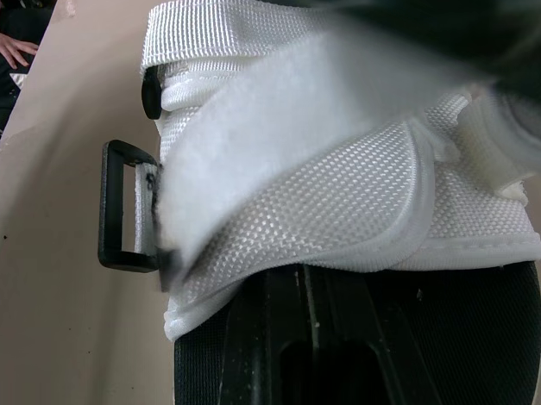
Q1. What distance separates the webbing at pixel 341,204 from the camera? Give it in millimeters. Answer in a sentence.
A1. The distance from the camera to the webbing at pixel 341,204 is 68mm.

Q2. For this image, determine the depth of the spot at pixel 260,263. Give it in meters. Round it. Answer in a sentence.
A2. Looking through the camera, the spot at pixel 260,263 is about 0.07m away.

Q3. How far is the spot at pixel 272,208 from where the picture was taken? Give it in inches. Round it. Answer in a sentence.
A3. The spot at pixel 272,208 appears at a camera distance of 3in.

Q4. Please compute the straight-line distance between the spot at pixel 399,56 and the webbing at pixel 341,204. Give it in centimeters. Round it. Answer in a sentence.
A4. A straight line from the spot at pixel 399,56 to the webbing at pixel 341,204 would be 4cm long.

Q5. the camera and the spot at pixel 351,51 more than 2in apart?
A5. Yes

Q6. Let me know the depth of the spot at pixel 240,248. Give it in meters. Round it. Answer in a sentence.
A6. The camera sees the spot at pixel 240,248 at a depth of 0.07m.

